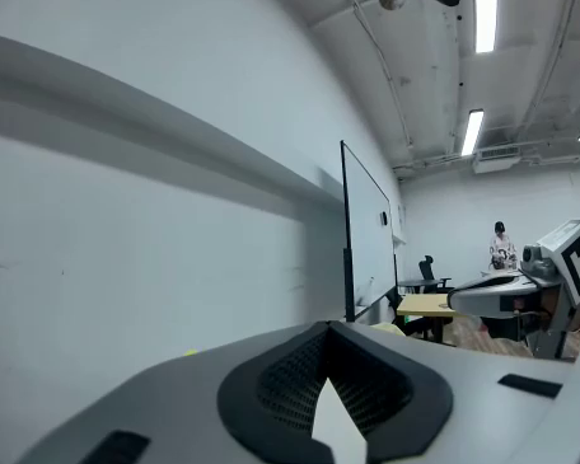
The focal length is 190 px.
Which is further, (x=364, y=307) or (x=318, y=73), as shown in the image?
(x=318, y=73)

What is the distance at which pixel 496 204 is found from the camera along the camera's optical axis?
9.552 ft

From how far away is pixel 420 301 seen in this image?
4.324 ft

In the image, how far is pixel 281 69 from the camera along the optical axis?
2.793 ft

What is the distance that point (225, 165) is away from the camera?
74.4 cm

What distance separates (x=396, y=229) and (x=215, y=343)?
3.513 m

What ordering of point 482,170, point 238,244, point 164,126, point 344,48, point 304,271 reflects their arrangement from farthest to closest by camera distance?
1. point 482,170
2. point 344,48
3. point 304,271
4. point 238,244
5. point 164,126

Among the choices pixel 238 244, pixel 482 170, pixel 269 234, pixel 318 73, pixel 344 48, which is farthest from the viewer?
pixel 482 170

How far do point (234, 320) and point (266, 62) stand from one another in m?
1.157

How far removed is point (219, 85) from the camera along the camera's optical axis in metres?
0.551

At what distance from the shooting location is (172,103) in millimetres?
429

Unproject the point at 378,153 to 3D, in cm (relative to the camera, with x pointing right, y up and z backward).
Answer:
(136.9, 126.2, -267.3)

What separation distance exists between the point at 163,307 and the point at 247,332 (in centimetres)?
34.7

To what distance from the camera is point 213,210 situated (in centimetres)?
68.9

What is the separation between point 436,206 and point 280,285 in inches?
189.10

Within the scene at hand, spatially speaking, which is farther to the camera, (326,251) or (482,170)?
(482,170)

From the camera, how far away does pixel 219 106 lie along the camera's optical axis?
21.71 inches

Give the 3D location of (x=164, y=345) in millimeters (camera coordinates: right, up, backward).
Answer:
(-382, -332, -492)

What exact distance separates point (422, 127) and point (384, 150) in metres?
0.852

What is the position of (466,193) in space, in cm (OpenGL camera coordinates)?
(423.9, 92.3, -342.0)

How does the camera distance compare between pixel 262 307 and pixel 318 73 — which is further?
pixel 318 73

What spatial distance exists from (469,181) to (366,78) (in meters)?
3.884

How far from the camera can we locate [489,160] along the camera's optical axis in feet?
8.707
